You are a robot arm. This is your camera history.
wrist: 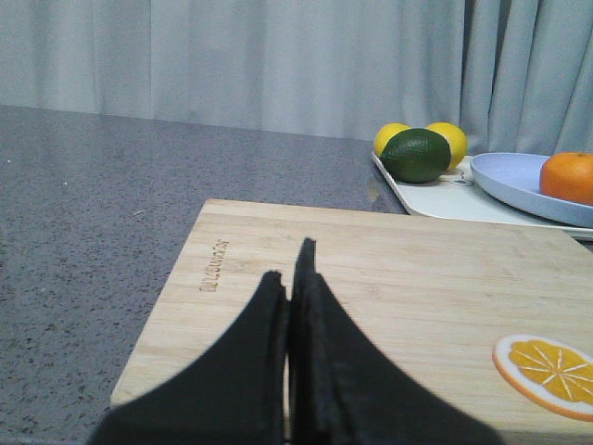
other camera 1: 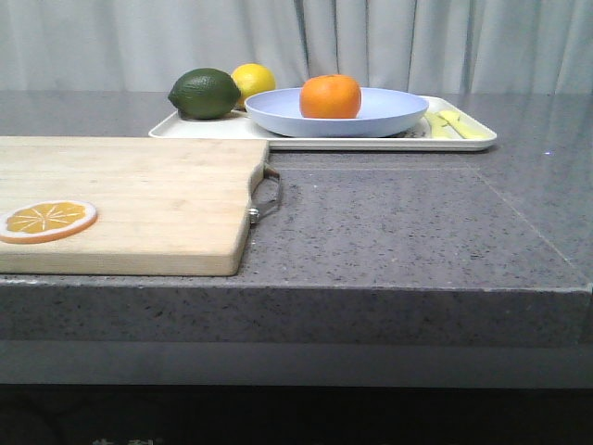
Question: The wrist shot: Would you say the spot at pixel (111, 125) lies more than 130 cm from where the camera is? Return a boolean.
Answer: False

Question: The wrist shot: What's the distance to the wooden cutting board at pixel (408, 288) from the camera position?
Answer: About 29.4 cm.

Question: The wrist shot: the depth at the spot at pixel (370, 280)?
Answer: About 29.9 cm.

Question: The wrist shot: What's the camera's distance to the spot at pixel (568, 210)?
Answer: About 44.8 cm.

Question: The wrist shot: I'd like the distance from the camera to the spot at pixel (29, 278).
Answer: About 29.2 cm.

